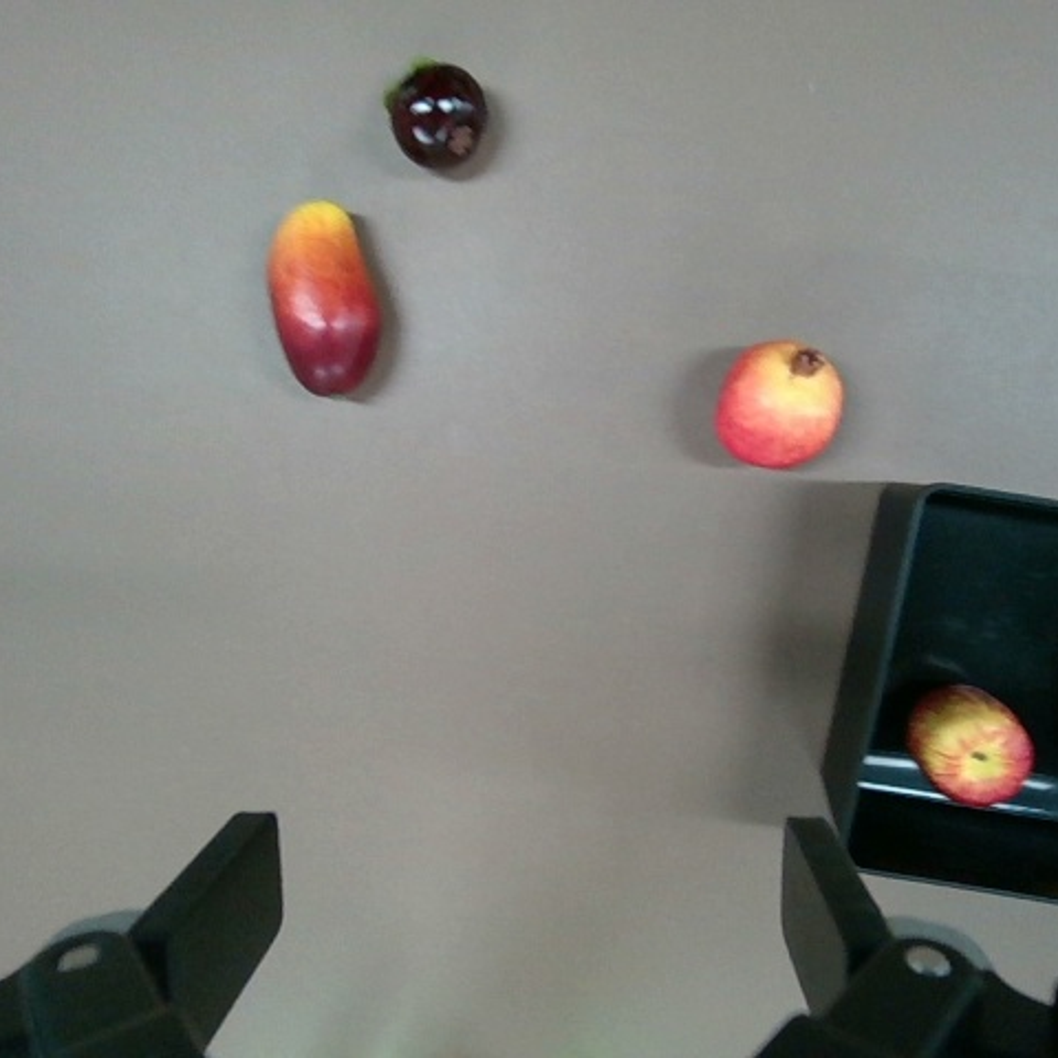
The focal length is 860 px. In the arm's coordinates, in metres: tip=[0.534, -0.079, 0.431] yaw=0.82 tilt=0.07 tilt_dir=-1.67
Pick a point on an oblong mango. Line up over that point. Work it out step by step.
Oblong mango: at (320, 281)
Where the gripper would land: (606, 544)
Offset right in the picture ≈ -0.170 m
Offset up in the picture ≈ 0.175 m
Picture right, in the arm's axes = (cos(yaw), sin(yaw)) = (cos(0.82), sin(0.82)) = (0.682, 0.731)
Picture up, in the arm's axes = (-sin(yaw), cos(yaw)) = (-0.731, 0.682)
Move = offset right * picture right + offset up * picture up = -0.170 * (0.682, 0.731) + 0.175 * (-0.731, 0.682) = (-0.244, -0.005) m
Goal = tip + move = (0.534, -0.079) + (-0.244, -0.005) = (0.290, -0.084) m
Length of the move = sqrt((-0.244)^2 + (-0.005)^2) = 0.244 m
Lined up already (within 0.02 m)? 0.244 >= 0.02, so no
